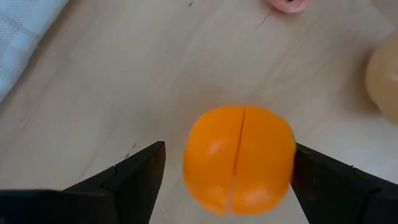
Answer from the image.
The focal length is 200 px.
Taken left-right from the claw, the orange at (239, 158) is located 0.6 cm to the right.
